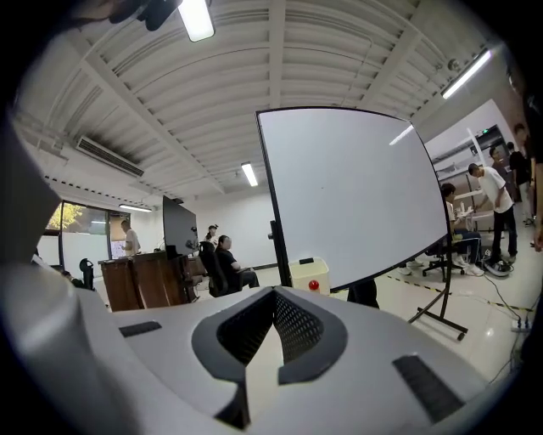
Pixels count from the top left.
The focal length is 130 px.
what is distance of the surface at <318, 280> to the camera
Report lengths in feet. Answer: It's about 1 foot away.
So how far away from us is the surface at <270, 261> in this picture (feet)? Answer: 12 feet.
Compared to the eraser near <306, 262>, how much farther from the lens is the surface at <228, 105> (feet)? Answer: Estimated 3 feet.
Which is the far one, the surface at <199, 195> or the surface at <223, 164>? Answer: The surface at <199, 195> is further.
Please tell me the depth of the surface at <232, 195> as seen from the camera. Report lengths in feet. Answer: 13 feet.
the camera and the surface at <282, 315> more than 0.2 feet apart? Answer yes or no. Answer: yes
